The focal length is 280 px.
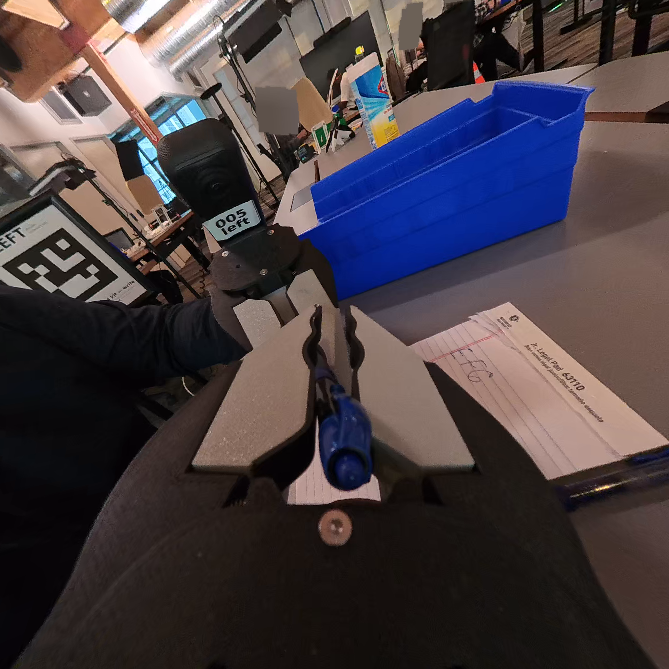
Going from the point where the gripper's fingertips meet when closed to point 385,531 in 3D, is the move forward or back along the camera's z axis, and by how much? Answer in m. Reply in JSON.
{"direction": "back", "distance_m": 0.103}

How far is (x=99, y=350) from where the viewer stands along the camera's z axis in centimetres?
36.7

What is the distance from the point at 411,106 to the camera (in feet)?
4.012

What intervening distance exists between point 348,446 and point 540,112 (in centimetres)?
38.2

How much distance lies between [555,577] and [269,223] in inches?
178.90

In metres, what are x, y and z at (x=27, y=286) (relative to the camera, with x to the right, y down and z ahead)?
(-0.729, -0.114, 0.666)

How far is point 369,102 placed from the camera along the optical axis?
74.1cm

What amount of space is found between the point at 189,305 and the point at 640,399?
47.0 centimetres

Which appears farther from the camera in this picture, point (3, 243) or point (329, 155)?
point (329, 155)

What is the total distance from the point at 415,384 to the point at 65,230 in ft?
3.053

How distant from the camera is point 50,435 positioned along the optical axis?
0.292m

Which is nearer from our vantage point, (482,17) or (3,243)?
(3,243)

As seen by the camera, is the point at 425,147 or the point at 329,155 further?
the point at 329,155

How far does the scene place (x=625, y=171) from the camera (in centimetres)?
28.2

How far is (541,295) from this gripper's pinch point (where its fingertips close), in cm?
18.2

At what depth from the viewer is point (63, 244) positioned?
680mm

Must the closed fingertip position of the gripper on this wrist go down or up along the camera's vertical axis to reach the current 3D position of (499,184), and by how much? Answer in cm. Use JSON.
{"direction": "up", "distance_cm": 11.9}

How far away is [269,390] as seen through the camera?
0.083 metres

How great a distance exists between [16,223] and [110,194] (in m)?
4.940

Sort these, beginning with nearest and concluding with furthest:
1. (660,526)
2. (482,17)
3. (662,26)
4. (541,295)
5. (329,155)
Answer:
1. (660,526)
2. (541,295)
3. (329,155)
4. (662,26)
5. (482,17)

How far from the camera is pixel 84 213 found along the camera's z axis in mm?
3524

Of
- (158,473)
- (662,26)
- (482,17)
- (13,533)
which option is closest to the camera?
(158,473)

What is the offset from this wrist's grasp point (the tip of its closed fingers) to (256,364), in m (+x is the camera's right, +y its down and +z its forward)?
(-0.026, 0.025, -0.059)

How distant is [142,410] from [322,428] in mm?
2234

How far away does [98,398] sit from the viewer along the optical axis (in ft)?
1.134

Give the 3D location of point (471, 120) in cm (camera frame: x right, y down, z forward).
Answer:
(18.3, -28.8, 37.7)

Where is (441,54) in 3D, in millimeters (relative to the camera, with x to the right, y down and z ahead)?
(703, -1833, 1836)
